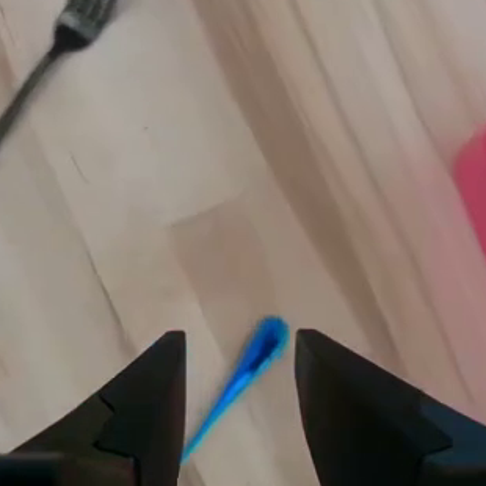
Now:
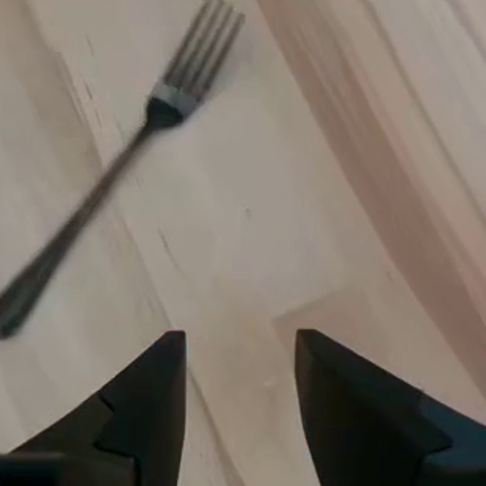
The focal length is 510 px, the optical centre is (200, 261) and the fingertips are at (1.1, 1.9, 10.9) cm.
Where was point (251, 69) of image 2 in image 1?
out of view
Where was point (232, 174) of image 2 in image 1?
[133, 95]
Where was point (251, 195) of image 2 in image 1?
[150, 115]
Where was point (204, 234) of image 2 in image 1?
[108, 150]
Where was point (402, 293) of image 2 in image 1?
[279, 207]
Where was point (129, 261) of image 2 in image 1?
[43, 172]
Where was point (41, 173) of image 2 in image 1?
out of view
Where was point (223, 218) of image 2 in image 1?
[124, 136]
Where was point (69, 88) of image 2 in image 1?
out of view
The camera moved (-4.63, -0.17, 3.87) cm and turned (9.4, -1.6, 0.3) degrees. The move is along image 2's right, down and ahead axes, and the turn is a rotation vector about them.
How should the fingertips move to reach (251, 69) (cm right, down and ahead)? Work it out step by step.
Same point in image 1: out of view, so can't triangulate
Depth ≈ 26.5 cm
Right of the camera = (x - centre x) · depth / focal length = (251 - 200) · 26.5 / 510 = 2.6 cm
Down from the camera = (y - centre y) · depth / focal length = (69 - 261) · 26.5 / 510 = -10.0 cm
Offset = (right, down, depth) - fingertips = (2.6, -10.0, 26.5) - (1.1, 1.9, 10.9) = (1.5, -11.9, 15.6) cm
Between the fingers? no
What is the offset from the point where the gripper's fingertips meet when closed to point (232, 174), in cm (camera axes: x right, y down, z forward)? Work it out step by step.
Same point in image 1: (133, 95)
Lens distortion: small
Corrected for the turn = (133, 95) rotated by (-9.4, 1.6, -0.3) degrees = (149, 184)
Parallax in x = 149 - 232 = -83 px
Pixels from centre = 149 - 200 = -51 px
Depth = (focal length · move right - pixels from centre · move ahead) / parallax = (510 · (-4.63) - (-51) · 3.87) / (-83) = (-2361.3 - (-197.37)) / (-83) = -2163.93 / (-83) = 26.1 cm
Right of the camera = (x - centre x) · depth / focal length = (232 - 200) · 26.1 / 510 = 1.6 cm
Down from the camera = (y - centre y) · depth / focal length = (174 - 261) · 26.1 / 510 = -4.5 cm
Offset = (right, down, depth) - fingertips = (1.6, -4.5, 26.1) - (1.1, 1.9, 10.9) = (0.5, -6.4, 15.2) cm
Between the fingers? no
